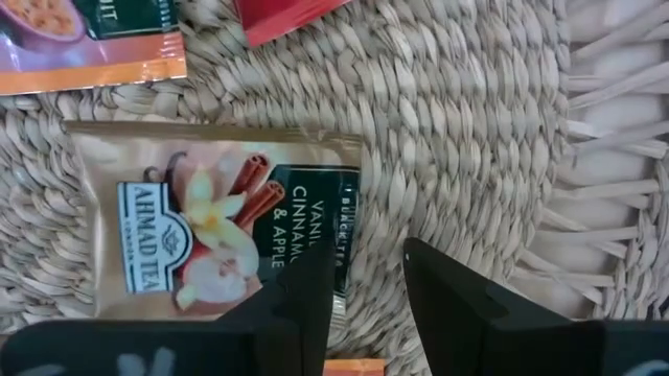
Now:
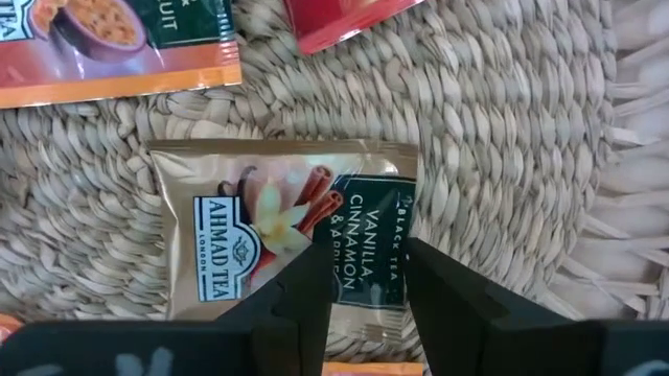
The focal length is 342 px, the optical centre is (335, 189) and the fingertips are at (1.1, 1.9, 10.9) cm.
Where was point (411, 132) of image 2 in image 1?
[366, 125]
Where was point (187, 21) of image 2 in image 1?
[128, 11]
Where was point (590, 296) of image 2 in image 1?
[548, 288]
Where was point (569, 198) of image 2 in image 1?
[526, 192]
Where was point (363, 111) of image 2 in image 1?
[316, 104]
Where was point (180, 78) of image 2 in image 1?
[123, 71]
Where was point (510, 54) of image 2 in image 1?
[465, 46]
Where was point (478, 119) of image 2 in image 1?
[433, 112]
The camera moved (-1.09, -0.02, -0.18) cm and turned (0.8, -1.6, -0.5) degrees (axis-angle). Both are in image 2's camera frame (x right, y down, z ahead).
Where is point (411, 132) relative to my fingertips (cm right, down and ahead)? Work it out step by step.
In image 1: (366, 125)
Lens distortion: small
Corrected for the turn = (366, 125) rotated by (-0.8, 1.6, 0.5) degrees = (376, 130)
Disparity in x = 376 − 411 = -35 px
Pixels from centre = 376 − 335 = 41 px
Depth = (focal length × move right − pixels from centre × move ahead) ÷ disparity = (342 × (-1.09) − 41 × (-0.18)) ÷ (-35) = (-372.78 − (-7.38)) ÷ (-35) = -365.4 ÷ (-35) = 10.4 cm
Right of the camera = (x − centre x) × depth ÷ focal length = (411 − 335) × 10.4 ÷ 342 = 2.3 cm
Down from the camera = (y − centre y) × depth ÷ focal length = (132 − 189) × 10.4 ÷ 342 = -1.7 cm
From the fingertips = (right, down, depth) − fingertips = (2.3, -1.7, 10.4) − (1.1, 1.9, 10.9) = (1.2, -3.6, -0.5) cm
Between the fingers? no
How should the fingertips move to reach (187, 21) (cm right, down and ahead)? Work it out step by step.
In image 1: (128, 11)
Lens distortion: small
Corrected for the turn = (128, 11) rotated by (-0.8, 1.6, 0.5) degrees = (144, 18)
Disparity in x = 144 − 187 = -43 px
Pixels from centre = 144 − 335 = -191 px
Depth = (focal length × move right − pixels from centre × move ahead) ÷ disparity = (342 × (-1.09) − (-191) × (-0.18)) ÷ (-43) = (-372.78 − 34.38) ÷ (-43) = -407.16 ÷ (-43) = 9.5 cm
Right of the camera = (x − centre x) × depth ÷ focal length = (187 − 335) × 9.5 ÷ 342 = -4.1 cm
Down from the camera = (y − centre y) × depth ÷ focal length = (21 − 189) × 9.5 ÷ 342 = -4.7 cm
From the fingertips = (right, down, depth) − fingertips = (-4.1, -4.7, 9.5) − (1.1, 1.9, 10.9) = (-5.2, -6.6, -1.4) cm
Between the fingers? no
